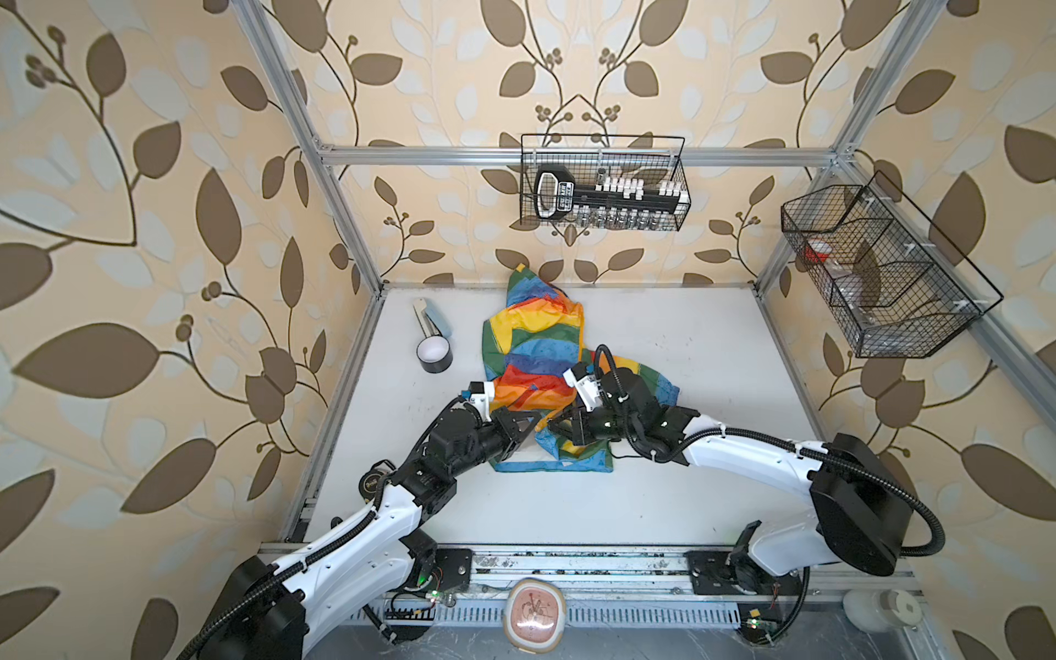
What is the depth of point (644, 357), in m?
1.063
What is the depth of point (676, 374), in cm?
103.3
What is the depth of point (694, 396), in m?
0.999
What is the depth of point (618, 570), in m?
0.766
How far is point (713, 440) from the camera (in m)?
0.560
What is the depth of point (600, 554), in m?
0.787
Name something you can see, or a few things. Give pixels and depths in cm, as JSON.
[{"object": "black tape roll", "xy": [434, 353], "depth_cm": 107.7}]
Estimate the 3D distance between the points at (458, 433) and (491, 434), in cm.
10.5
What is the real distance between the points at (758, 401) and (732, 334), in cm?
21.4
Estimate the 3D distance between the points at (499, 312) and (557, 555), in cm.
61.8
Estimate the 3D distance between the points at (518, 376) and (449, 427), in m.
0.372
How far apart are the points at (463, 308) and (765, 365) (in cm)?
83.9
